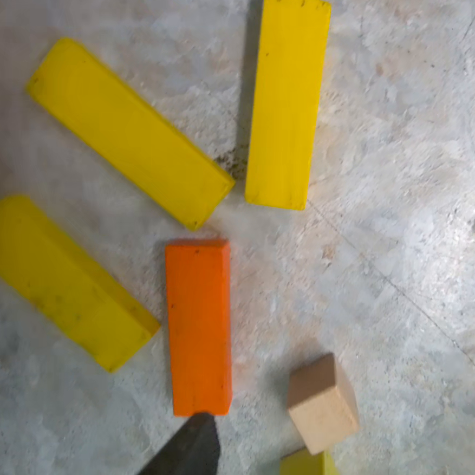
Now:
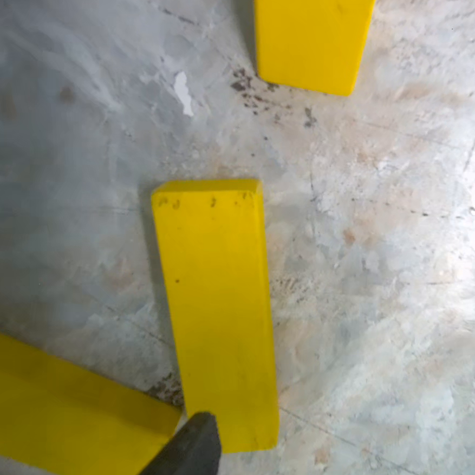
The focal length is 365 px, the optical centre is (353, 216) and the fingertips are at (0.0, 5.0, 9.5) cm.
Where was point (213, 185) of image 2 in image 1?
out of view
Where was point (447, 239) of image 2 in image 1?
[445, 88]
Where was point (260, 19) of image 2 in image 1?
out of view
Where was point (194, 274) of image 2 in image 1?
[279, 51]
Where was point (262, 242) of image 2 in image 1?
[323, 54]
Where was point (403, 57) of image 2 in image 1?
out of view
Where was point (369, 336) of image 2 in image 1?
[380, 153]
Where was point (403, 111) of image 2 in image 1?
out of view
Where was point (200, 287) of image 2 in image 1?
[281, 64]
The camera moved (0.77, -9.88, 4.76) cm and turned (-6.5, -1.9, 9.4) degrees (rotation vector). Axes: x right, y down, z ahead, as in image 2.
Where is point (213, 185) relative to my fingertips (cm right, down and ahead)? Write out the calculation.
Match in image 1: out of view, so can't triangulate
Estimated depth ≈ 10.9 cm
Right of the camera = (x - centre x) · depth / focal length = (213 - 353) · 10.9 / 365 = -4.2 cm
Down from the camera = (y - centre y) · depth / focal length = (185 - 216) · 10.9 / 365 = -0.9 cm
Offset = (right, down, depth) - fingertips = (-4.2, -0.9, 10.9) - (0.0, 5.0, 9.5) = (-4.2, -5.9, 1.4) cm
Between the fingers? no
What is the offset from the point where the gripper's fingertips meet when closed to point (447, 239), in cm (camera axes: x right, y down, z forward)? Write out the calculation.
Match in image 1: (445, 88)
Lens distortion: small
Corrected for the turn = (445, 88) rotated by (6.5, 1.9, -9.4) degrees = (436, 23)
Disparity in y = 23 - 239 = -216 px
Pixels from centre = 23 - 216 = -193 px
Depth = (focal length · move down - pixels from centre · move ahead) / disparity = (365 · (-9.88) - (-193) · 4.76) / (-216) = (-3606.2 - (-918.68)) / (-216) = -2687.52 / (-216) = 12.4 cm
Right of the camera = (x - centre x) · depth / focal length = (447 - 353) · 12.4 / 365 = 3.2 cm
Down from the camera = (y - centre y) · depth / focal length = (239 - 216) · 12.4 / 365 = 0.8 cm
Offset = (right, down, depth) - fingertips = (3.2, 0.8, 12.4) - (0.0, 5.0, 9.5) = (3.2, -4.2, 2.9) cm
Between the fingers? no
